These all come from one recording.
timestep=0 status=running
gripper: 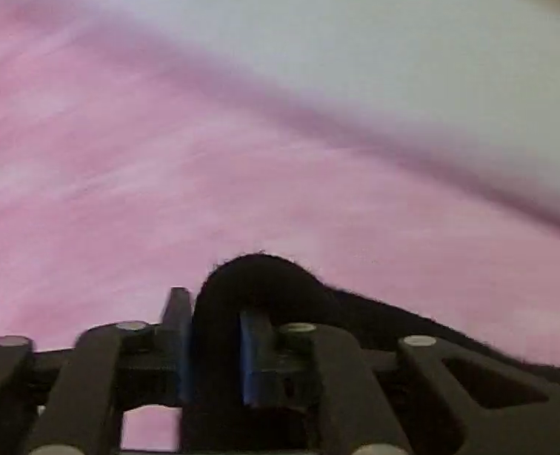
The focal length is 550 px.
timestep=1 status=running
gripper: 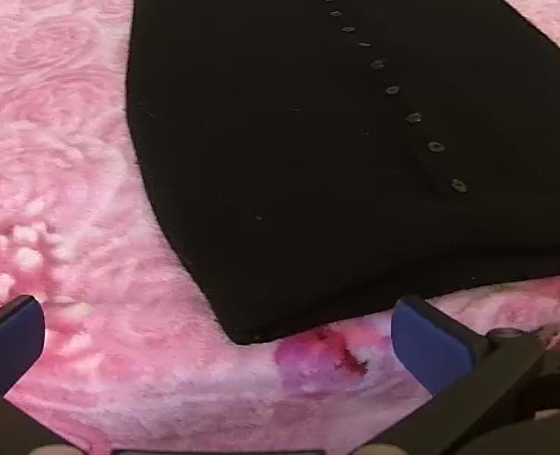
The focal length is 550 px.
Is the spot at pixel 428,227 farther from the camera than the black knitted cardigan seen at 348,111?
No.
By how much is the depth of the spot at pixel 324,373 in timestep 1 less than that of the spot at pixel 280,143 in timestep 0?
0.344 m.
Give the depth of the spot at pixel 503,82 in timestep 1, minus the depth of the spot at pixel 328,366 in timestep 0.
0.335 m.
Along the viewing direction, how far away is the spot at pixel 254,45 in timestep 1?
0.464 m.
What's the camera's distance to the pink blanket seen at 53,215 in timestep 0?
0.483 m.
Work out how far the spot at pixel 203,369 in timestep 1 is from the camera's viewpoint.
0.281 m.
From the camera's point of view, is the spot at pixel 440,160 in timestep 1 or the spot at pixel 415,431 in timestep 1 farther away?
The spot at pixel 440,160 in timestep 1.
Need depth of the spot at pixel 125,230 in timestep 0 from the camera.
0.494 m.
